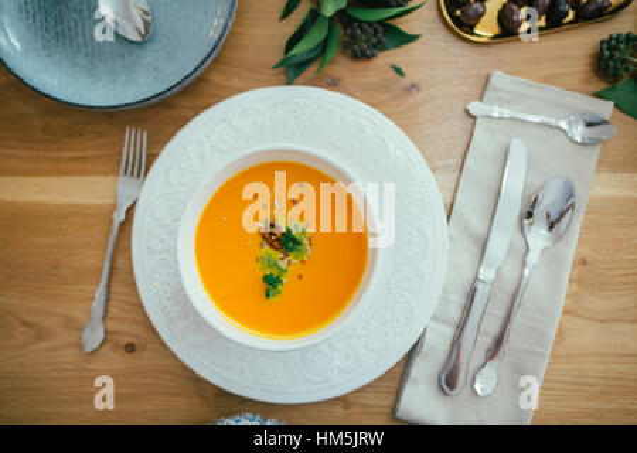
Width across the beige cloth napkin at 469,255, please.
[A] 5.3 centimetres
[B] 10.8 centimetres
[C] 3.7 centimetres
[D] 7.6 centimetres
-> B
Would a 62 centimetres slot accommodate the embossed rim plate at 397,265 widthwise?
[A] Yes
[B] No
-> A
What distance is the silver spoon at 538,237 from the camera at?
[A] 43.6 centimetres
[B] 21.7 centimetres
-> A
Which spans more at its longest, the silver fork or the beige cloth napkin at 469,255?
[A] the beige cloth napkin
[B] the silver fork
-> A
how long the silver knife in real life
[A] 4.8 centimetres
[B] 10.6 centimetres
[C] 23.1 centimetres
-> C
